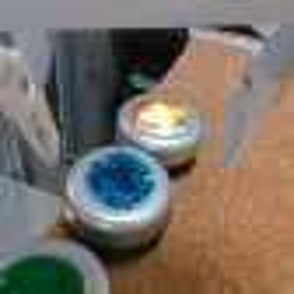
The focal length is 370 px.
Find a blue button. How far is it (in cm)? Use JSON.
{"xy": [117, 180], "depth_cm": 22.5}
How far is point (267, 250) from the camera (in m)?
0.251
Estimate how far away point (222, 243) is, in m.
0.251
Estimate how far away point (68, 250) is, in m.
0.195
